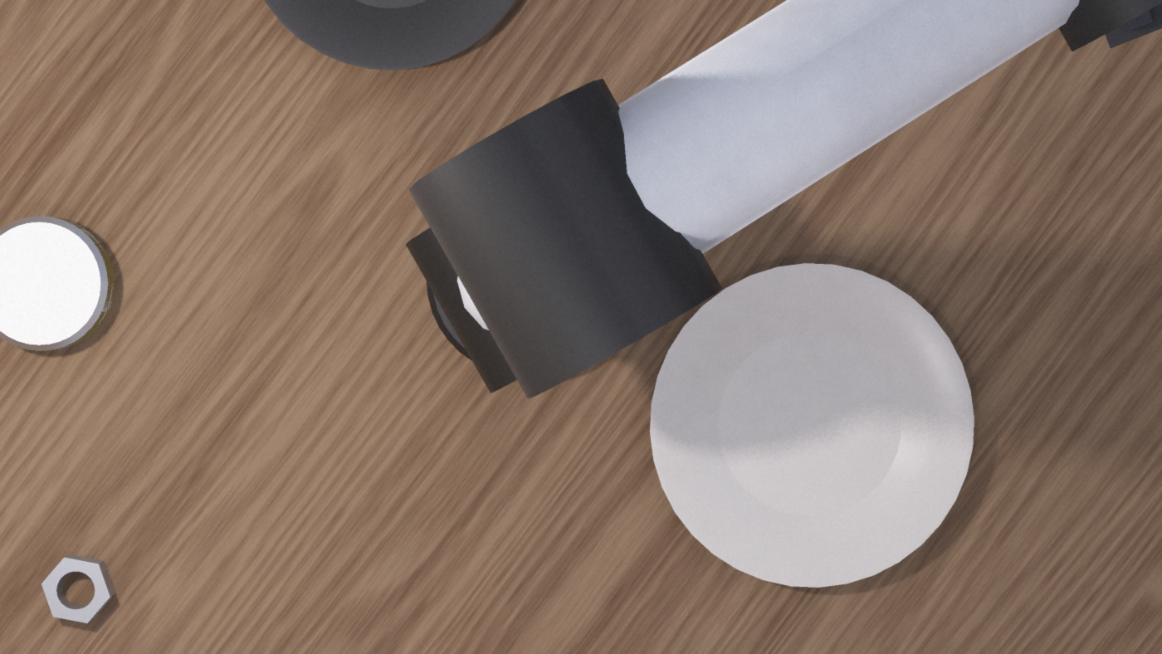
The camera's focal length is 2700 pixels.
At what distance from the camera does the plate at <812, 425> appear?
173 cm
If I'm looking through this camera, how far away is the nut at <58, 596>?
172 cm
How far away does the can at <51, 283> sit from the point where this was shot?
170 cm
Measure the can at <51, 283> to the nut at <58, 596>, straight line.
20 cm
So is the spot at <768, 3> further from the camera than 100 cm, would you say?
Yes
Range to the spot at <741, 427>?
173 cm
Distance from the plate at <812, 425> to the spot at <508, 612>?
23 cm
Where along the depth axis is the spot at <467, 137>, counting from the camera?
173 cm
